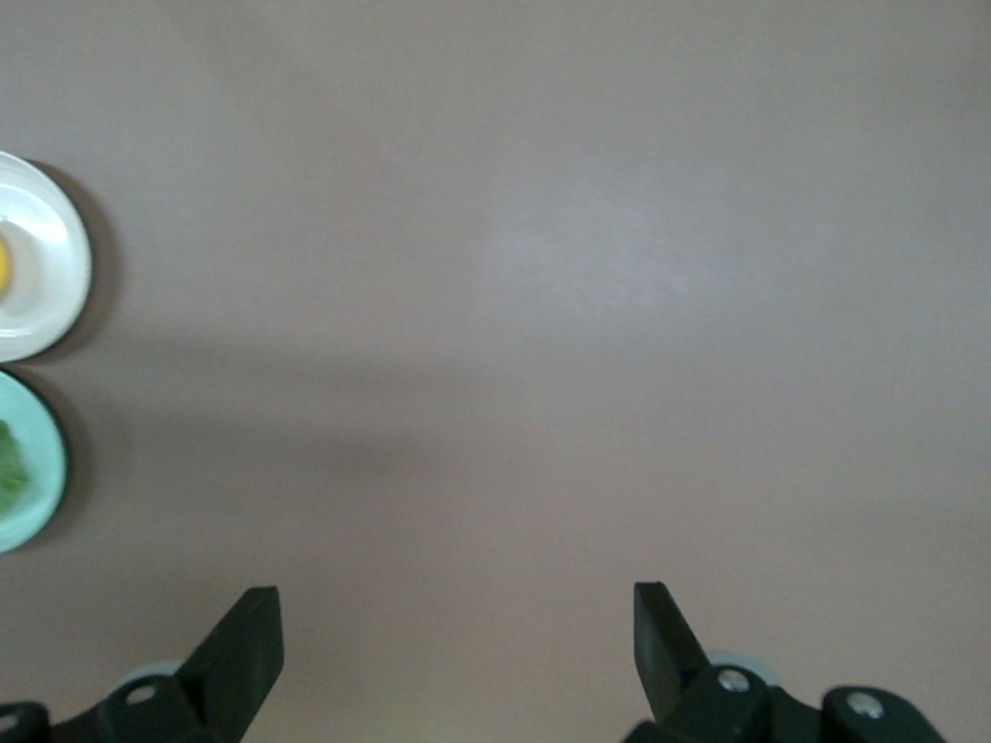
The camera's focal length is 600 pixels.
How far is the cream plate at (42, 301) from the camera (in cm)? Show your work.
Actual span ≈ 16.0 cm
Opposite edges: (45, 175), (45, 347)
Span in the image = 347 − 175 = 172 px
Distance from the camera = focal length × actual span ÷ span in the image = 600 × 16.0 ÷ 172 = 55.8 cm
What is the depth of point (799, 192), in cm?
57.8
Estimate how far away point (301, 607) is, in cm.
61.9
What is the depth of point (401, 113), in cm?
56.3
